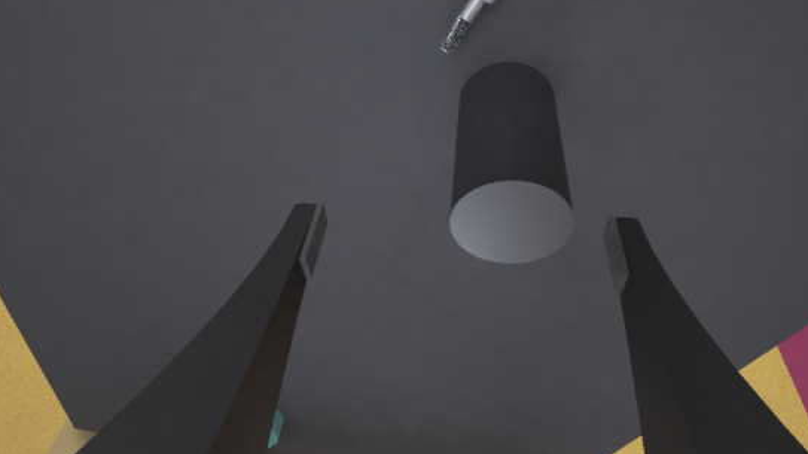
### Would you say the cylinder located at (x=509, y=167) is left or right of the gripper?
Right

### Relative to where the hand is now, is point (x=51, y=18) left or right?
Left

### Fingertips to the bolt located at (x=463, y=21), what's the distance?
0.098 m

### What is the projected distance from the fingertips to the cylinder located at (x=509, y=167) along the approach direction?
0.040 m

